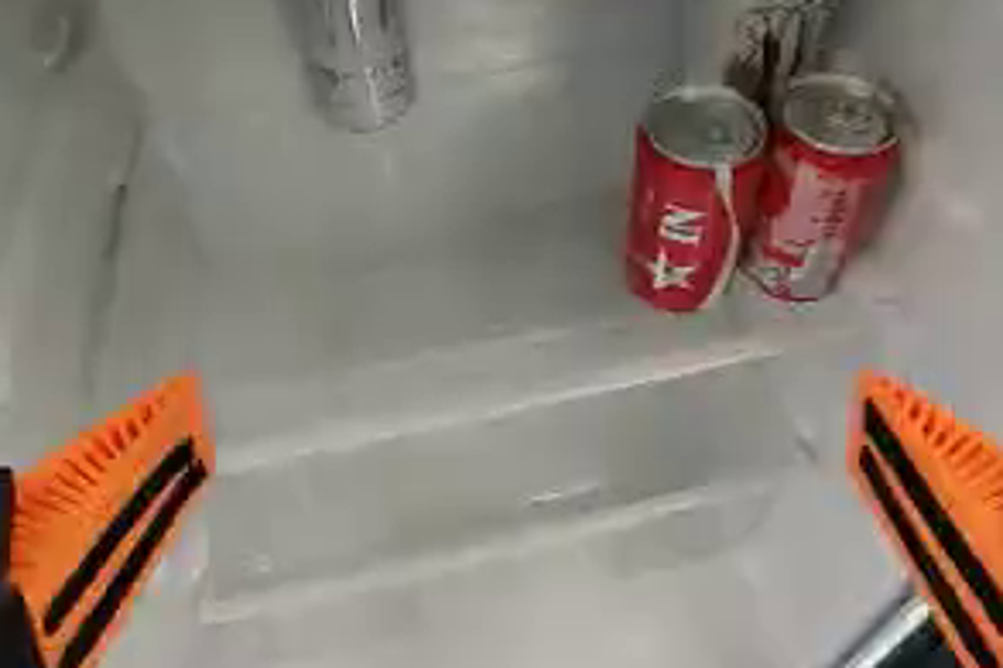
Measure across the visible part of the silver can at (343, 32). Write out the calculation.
Real size ≈ 5.4 cm
Edges: (303, 40), (401, 23)
Size in pixels = √((401 − 303)² + (40 − 23)²) = 99 px
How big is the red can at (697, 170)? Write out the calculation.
Real size ≈ 10.7 cm
Edges: (683, 308), (707, 87)
Size in pixels = √((707 − 683)² + (308 − 87)²) = 222 px
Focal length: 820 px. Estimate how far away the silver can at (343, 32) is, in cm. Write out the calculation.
Distance = focal length × real size / size in pixels = 820 × 5.4 / 99 = 44.7 cm
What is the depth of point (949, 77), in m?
0.340
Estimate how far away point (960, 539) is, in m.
0.135
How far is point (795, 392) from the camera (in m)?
0.528
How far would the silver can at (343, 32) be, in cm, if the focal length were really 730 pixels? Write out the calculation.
Distance = focal length × real size / size in pixels = 730 × 5.4 / 99 = 39.8 cm
